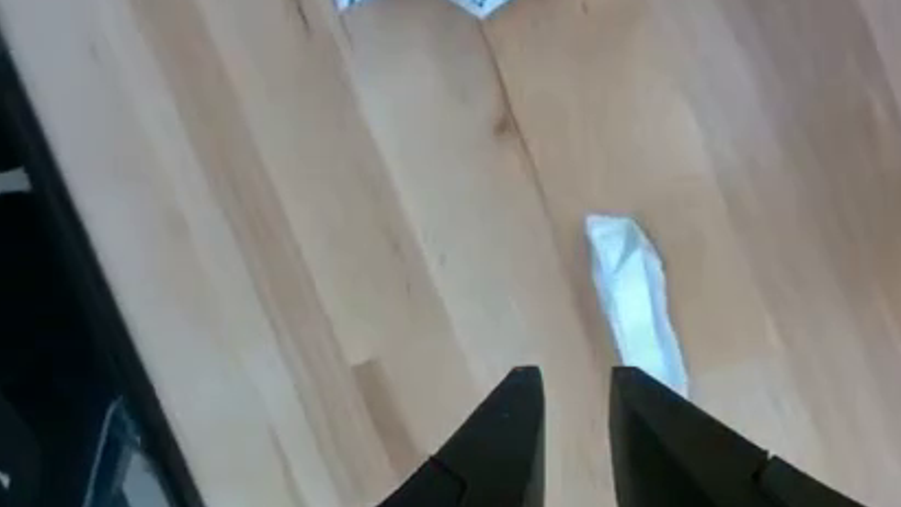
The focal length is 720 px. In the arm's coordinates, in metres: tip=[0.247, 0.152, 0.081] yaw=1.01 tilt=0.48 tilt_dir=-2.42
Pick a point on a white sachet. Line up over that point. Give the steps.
White sachet: at (630, 284)
Where the gripper would land: (718, 290)
Error right in the image ≈ -0.021 m
Error up in the image ≈ 0.001 m
Image right, in the arm's axes = (cos(yaw), sin(yaw)) = (cos(1.01), sin(1.01)) = (0.532, 0.847)
Image up, in the arm's axes = (-sin(yaw), cos(yaw)) = (-0.847, 0.532)
Move = error right × image right + error up × image up = -0.021 × (0.532, 0.847) + 0.001 × (-0.847, 0.532) = (-0.012, -0.017) m
Target = tip + move = (0.247, 0.152) + (-0.012, -0.017) = (0.235, 0.135) m
Distance to move = √((-0.012)² + (-0.017)²) = 0.021 m
Already lined up (within 0.02 m)? 0.021 ≥ 0.02, so no
